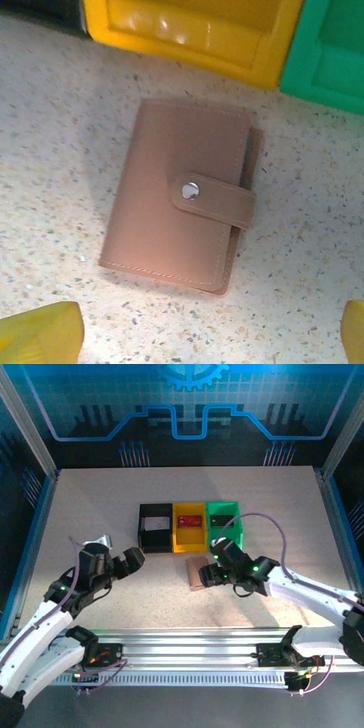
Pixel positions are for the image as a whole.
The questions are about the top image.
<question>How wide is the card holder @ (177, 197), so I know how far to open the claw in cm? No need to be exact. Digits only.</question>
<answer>8</answer>
